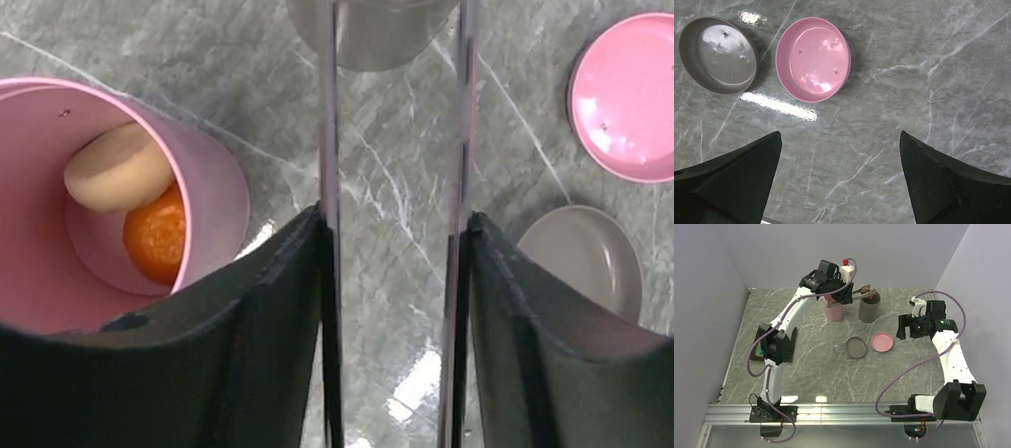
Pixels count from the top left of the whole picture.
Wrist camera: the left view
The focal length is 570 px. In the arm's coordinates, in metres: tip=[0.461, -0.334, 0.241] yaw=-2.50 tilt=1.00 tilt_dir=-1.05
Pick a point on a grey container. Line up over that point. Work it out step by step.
Grey container: pixel (395, 21)
Spot straight below the gripper: (353, 216)
Gap right in the image ≈ 0.010 m
Gap up in the image ≈ 0.086 m
Image right, in the arm's axes = (cos(yaw), sin(yaw)) = (cos(-2.50), sin(-2.50)) = (-0.801, -0.598)
Image up, in the arm's axes = (-sin(yaw), cos(yaw)) = (0.598, -0.801)
Move = gap right * image right + gap up * image up = 0.010 * (-0.801, -0.598) + 0.086 * (0.598, -0.801) = (0.043, -0.075) m
Target = tip + move = (0.461, -0.334) + (0.043, -0.075) = (0.504, -0.409) m
Length of the move = sqrt(0.043^2 + (-0.075)^2) = 0.086 m
Lined up before the move (within 0.02 m)? 0.086 >= 0.02, so no
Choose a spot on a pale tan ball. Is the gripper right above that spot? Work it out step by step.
Pale tan ball: pixel (115, 166)
Spot straight below the gripper: (353, 216)
Gap right in the image ≈ -0.125 m
Gap up in the image ≈ 0.025 m
Image right, in the arm's axes = (cos(yaw), sin(yaw)) = (cos(-2.50), sin(-2.50)) = (-0.801, -0.598)
Image up, in the arm's axes = (-sin(yaw), cos(yaw)) = (0.598, -0.801)
Move = gap right * image right + gap up * image up = -0.125 * (-0.801, -0.598) + 0.025 * (0.598, -0.801) = (0.115, 0.055) m
Target = tip + move = (0.461, -0.334) + (0.115, 0.055) = (0.576, -0.279) m
Length of the move = sqrt(0.115^2 + 0.055^2) = 0.127 m
Lined up (within 0.02 m)? 0.127 >= 0.02, so no
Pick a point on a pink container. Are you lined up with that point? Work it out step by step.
Pink container: pixel (47, 222)
Spot straight below the gripper: (353, 216)
Gap right in the image ≈ -0.169 m
Gap up in the image ≈ -0.005 m
Image right, in the arm's axes = (cos(yaw), sin(yaw)) = (cos(-2.50), sin(-2.50)) = (-0.801, -0.598)
Image up, in the arm's axes = (-sin(yaw), cos(yaw)) = (0.598, -0.801)
Move = gap right * image right + gap up * image up = -0.169 * (-0.801, -0.598) + (-0.005) * (0.598, -0.801) = (0.132, 0.105) m
Target = tip + move = (0.461, -0.334) + (0.132, 0.105) = (0.593, -0.229) m
Length of the move = sqrt(0.132^2 + 0.105^2) = 0.169 m
Lined up (within 0.02 m)? 0.169 >= 0.02, so no
